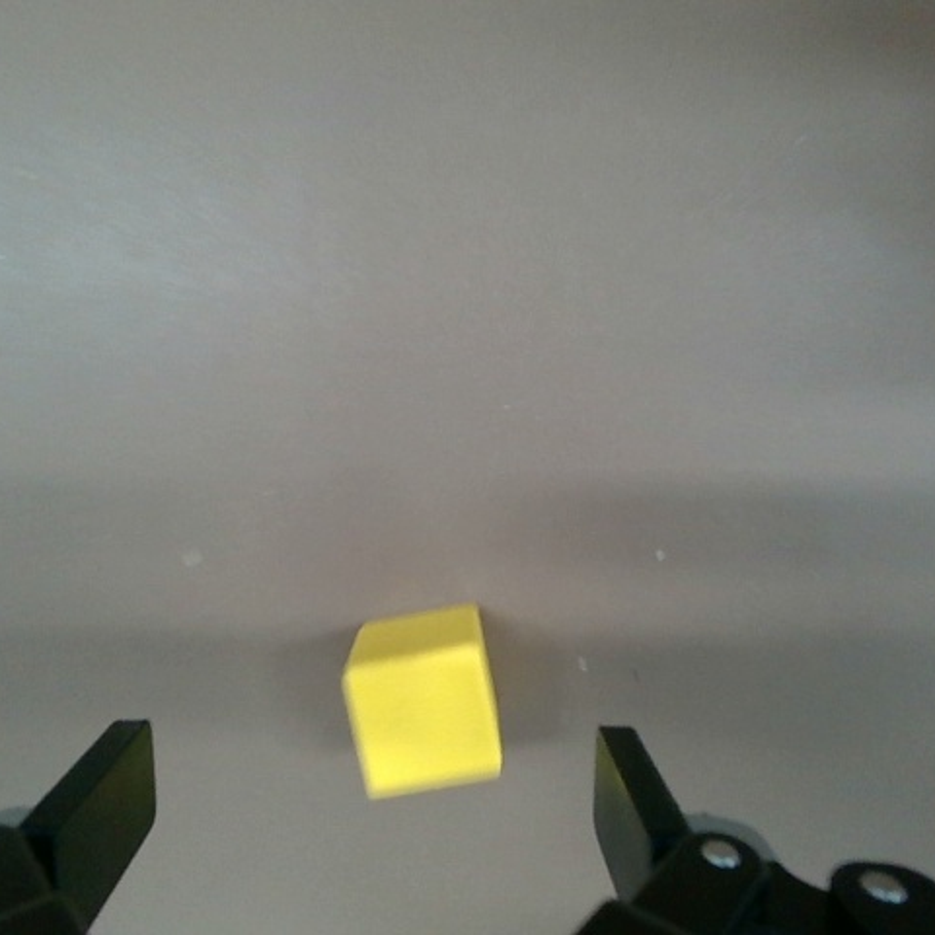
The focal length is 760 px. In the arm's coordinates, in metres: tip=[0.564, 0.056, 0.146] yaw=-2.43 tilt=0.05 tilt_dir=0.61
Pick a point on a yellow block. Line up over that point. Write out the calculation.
Yellow block: pixel (425, 698)
Where the gripper would land: (419, 578)
Offset right in the image ≈ 0.004 m
Offset up in the image ≈ -0.032 m
Image right, in the arm's axes = (cos(yaw), sin(yaw)) = (cos(-2.43), sin(-2.43)) = (-0.757, -0.653)
Image up, in the arm's axes = (-sin(yaw), cos(yaw)) = (0.653, -0.757)
Move = offset right * image right + offset up * image up = 0.004 * (-0.757, -0.653) + (-0.032) * (0.653, -0.757) = (-0.024, 0.022) m
New position = tip + move = (0.564, 0.056) + (-0.024, 0.022) = (0.540, 0.078) m
Length of the move = sqrt((-0.024)^2 + 0.022^2) = 0.033 m
Already lined up (within 0.02 m)? 0.033 >= 0.02, so no
